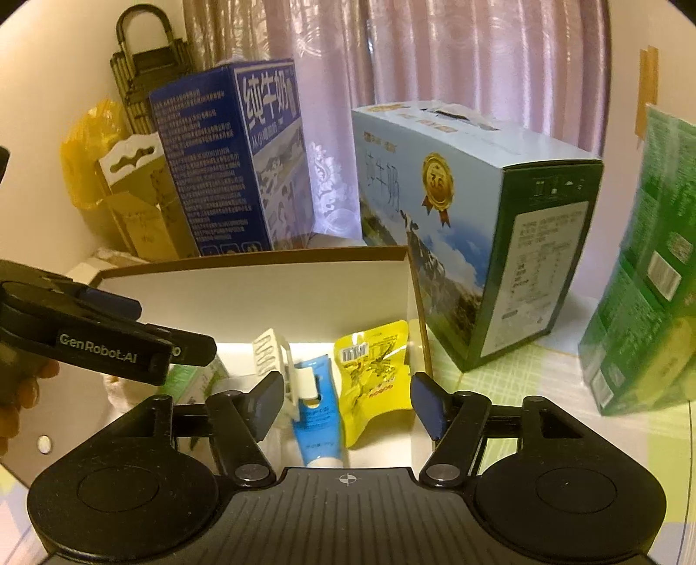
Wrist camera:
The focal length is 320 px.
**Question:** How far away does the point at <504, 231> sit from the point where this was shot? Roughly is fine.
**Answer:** I'd estimate 19 cm.

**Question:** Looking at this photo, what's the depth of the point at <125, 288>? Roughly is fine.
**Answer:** The depth is 30 cm.

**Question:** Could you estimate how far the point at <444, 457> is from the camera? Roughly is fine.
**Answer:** Roughly 6 cm.

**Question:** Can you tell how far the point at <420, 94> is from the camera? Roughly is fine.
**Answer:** 99 cm.

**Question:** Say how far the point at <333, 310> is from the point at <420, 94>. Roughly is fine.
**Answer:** Estimated: 106 cm.

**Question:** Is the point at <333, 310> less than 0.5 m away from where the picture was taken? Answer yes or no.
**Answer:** yes

